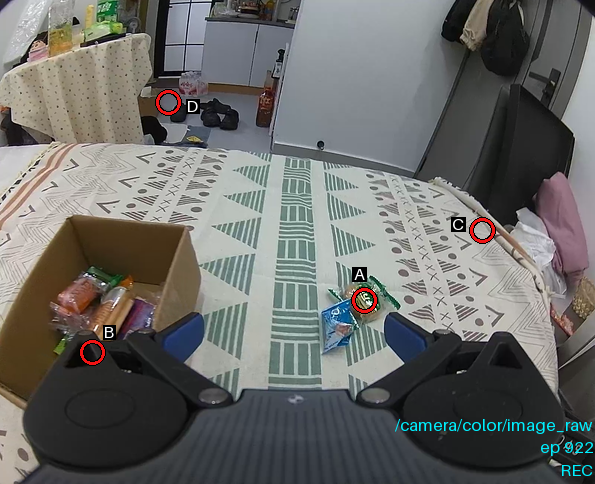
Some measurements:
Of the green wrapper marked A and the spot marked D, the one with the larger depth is the spot marked D.
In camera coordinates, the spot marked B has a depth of seven centimetres.
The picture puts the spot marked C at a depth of forty-eight centimetres.
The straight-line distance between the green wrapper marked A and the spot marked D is two hundred twenty-nine centimetres.
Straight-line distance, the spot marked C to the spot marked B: sixty-two centimetres.
